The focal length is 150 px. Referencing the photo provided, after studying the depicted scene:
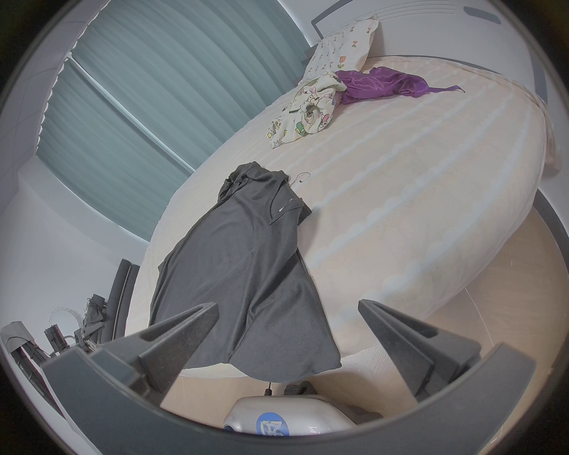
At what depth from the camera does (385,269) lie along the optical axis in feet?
0.460

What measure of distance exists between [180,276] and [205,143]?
1544mm

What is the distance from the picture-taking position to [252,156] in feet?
1.728

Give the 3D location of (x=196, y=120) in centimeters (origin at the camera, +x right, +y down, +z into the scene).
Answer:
(-86.9, -106.2, 120.6)

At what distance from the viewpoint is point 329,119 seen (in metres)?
0.339

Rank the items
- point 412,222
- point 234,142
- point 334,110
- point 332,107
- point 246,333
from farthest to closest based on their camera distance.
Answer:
point 234,142 > point 334,110 > point 332,107 > point 246,333 > point 412,222

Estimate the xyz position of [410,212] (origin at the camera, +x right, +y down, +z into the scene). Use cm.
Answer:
(14.9, -1.8, 15.0)

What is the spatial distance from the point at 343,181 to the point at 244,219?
210mm

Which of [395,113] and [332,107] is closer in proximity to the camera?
[395,113]

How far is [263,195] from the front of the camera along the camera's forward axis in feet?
1.083

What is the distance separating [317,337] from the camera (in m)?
0.146

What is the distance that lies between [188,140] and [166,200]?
2.839ft

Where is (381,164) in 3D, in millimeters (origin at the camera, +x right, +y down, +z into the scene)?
(153, -100, 206)

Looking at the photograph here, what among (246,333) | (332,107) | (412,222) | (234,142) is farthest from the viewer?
(234,142)

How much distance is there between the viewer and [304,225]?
23.2cm

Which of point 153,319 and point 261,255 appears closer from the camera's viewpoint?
point 261,255

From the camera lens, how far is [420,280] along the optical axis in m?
0.117

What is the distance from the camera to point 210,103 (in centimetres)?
113.7

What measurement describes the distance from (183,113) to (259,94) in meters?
0.764

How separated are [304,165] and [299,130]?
5.70 inches

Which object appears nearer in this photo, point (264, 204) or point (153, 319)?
point (264, 204)

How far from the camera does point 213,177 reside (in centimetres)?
69.6

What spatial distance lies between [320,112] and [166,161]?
1.804 metres
